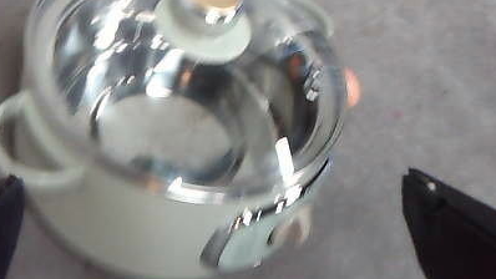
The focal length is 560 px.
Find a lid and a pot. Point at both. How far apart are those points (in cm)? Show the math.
Lid: pixel (181, 72), depth ≈ 52.2 cm
Pot: pixel (175, 113), depth ≈ 52.7 cm
Difference across the image ≈ 3.9 cm
Depth difference = 52.7 - 52.2 = 0.5 cm
Distance = √(difference across the image² + depth difference²) = √(3.9² + 0.5²) = 3.9 cm
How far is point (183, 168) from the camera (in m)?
0.488
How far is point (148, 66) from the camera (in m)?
0.517
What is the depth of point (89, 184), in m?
0.349
